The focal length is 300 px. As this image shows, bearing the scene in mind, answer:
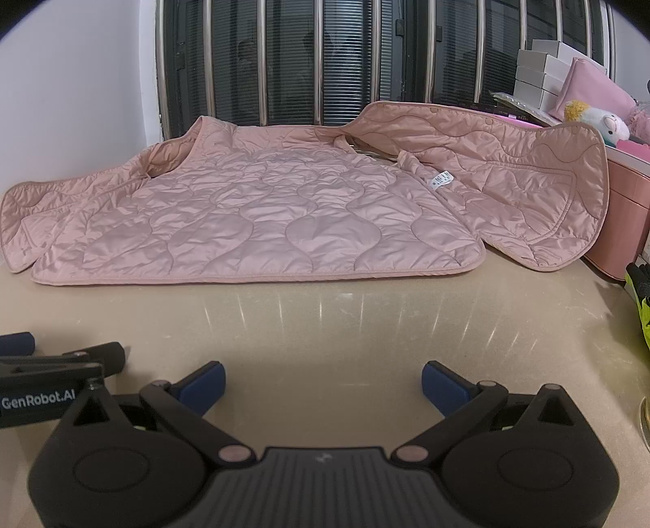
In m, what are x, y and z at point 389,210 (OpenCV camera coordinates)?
(0.068, -0.090, 0.319)

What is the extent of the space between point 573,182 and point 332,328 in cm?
35.0

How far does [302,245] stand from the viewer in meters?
0.256

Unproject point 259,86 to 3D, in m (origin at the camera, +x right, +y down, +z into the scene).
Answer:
(-0.159, -0.487, 0.582)

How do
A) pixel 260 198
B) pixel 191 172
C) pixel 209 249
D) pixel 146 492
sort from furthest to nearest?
pixel 191 172 > pixel 260 198 > pixel 209 249 > pixel 146 492

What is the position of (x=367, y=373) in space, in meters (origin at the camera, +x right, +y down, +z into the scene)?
(0.022, 0.044, 0.161)

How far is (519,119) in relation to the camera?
0.444 meters

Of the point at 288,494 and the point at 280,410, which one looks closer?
the point at 288,494

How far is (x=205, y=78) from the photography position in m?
0.554

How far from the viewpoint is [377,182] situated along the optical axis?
397 millimetres

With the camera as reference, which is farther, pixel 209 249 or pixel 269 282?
pixel 209 249

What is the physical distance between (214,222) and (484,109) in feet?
1.822

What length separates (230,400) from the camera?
14.5cm

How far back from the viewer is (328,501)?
0.043 metres

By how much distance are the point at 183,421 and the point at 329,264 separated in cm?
18.0

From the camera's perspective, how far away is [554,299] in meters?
0.212

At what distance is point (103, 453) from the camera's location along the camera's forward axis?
44mm

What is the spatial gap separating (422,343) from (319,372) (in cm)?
6.6

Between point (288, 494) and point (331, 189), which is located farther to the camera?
point (331, 189)

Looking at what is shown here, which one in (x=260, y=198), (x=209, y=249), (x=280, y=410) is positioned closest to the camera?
(x=280, y=410)

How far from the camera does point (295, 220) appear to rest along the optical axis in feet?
0.981

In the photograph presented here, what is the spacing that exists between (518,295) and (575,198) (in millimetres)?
192

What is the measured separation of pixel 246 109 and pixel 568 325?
0.767 metres
